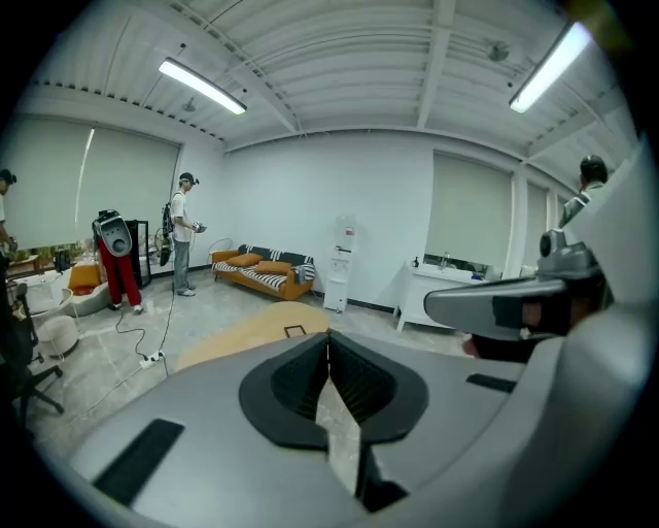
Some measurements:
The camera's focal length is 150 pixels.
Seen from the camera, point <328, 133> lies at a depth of 215 cm.
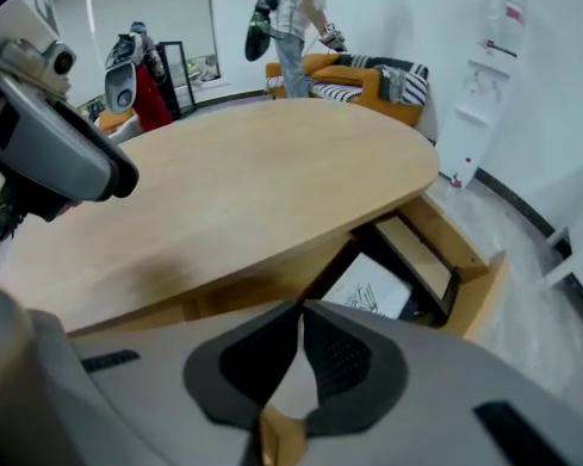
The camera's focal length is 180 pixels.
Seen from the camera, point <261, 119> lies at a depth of 33 cm.
